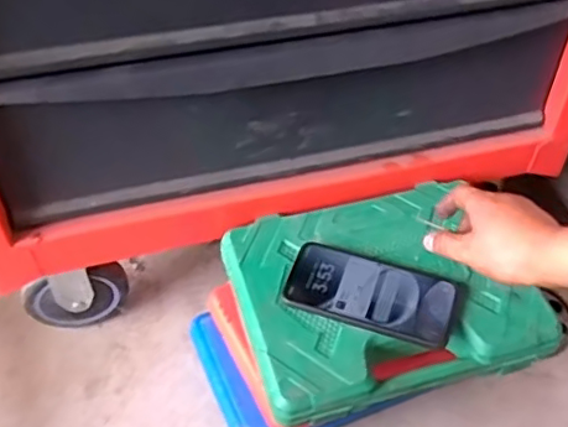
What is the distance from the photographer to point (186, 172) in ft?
2.332

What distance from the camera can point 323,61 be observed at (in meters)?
0.648

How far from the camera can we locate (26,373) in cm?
84.3

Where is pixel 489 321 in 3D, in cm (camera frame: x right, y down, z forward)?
(20.1, 10.5, 66.2)

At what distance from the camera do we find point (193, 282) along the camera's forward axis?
945 millimetres

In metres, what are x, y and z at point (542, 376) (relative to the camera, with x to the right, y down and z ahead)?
(0.323, 0.203, 0.836)

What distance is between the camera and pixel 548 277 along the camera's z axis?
53.7 centimetres

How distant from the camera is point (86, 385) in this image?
32.95 inches

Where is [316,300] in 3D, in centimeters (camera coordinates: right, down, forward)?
(3.1, 8.4, 66.1)

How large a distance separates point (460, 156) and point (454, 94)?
8.6cm

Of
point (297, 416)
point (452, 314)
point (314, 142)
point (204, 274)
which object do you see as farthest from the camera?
point (204, 274)

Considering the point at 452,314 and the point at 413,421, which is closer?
the point at 452,314

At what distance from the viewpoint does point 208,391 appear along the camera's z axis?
0.814m

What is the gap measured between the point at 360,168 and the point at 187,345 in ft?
1.031

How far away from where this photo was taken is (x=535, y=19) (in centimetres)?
67.6

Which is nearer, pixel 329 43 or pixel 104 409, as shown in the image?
pixel 329 43

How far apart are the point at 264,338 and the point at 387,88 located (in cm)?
27.8

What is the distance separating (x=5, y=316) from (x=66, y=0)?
19.37 inches

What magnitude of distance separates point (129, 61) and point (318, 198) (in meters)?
0.265

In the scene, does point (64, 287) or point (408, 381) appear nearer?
point (408, 381)

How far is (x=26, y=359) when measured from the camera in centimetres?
85.6

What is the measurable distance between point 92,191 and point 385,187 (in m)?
0.316

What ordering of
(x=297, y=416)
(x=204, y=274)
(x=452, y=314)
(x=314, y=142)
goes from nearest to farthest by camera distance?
(x=297, y=416)
(x=452, y=314)
(x=314, y=142)
(x=204, y=274)
